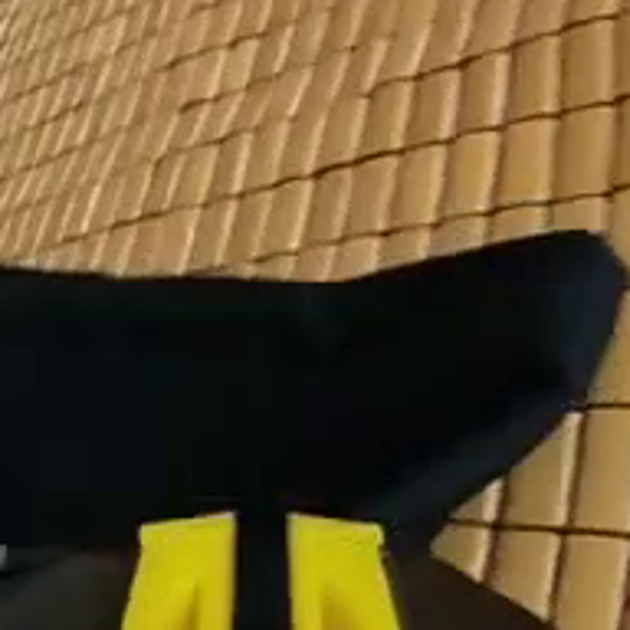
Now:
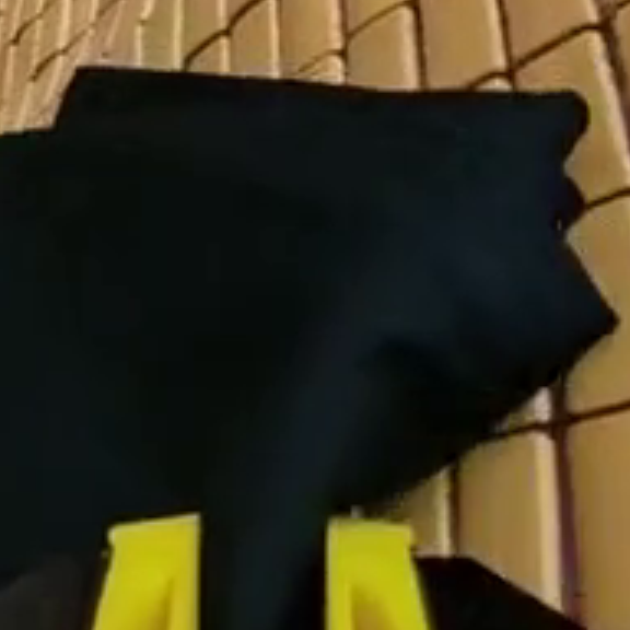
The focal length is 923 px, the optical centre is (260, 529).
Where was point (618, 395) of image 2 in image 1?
[539, 525]
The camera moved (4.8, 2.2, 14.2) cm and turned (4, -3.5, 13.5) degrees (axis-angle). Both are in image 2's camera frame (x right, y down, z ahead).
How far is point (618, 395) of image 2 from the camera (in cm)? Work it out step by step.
In image 1: (539, 525)
Lens distortion: too large to triangulate
Depth ≈ 17.7 cm
